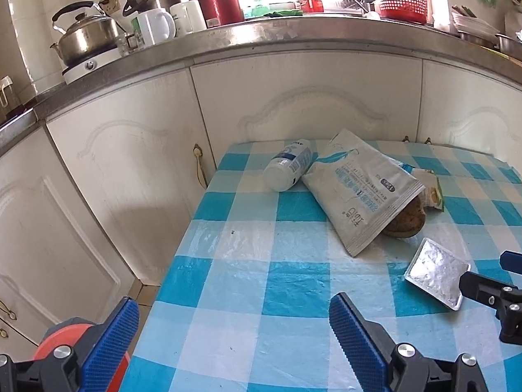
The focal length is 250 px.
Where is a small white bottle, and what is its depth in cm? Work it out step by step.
Location: (287, 166)
Opposite edges: (278, 152), (300, 178)
Size in the image = sqrt((300 - 278)^2 + (178 - 152)^2) = 34 px
Actual size: about 4.1 cm
Distance = focal length * actual size / size in the image = 250 * 4.1 / 34 = 30.1 cm
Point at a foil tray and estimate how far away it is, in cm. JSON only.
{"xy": [437, 275], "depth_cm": 16.8}
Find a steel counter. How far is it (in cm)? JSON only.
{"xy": [279, 38], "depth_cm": 28.8}
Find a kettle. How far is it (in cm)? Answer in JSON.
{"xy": [85, 36], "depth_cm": 48.7}
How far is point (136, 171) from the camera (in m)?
0.537
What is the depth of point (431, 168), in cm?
29.7
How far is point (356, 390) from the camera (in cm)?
13.1
